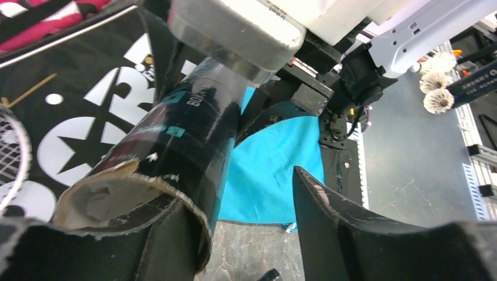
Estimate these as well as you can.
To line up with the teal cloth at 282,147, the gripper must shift right.
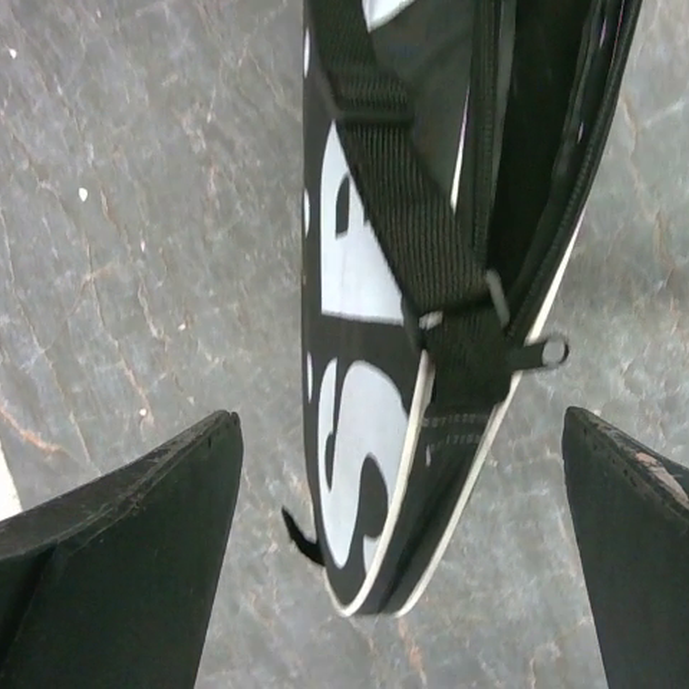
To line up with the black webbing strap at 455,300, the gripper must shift right.
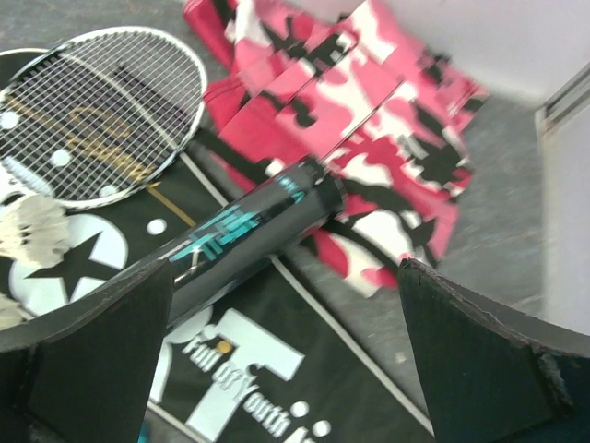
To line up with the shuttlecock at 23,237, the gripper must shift left.
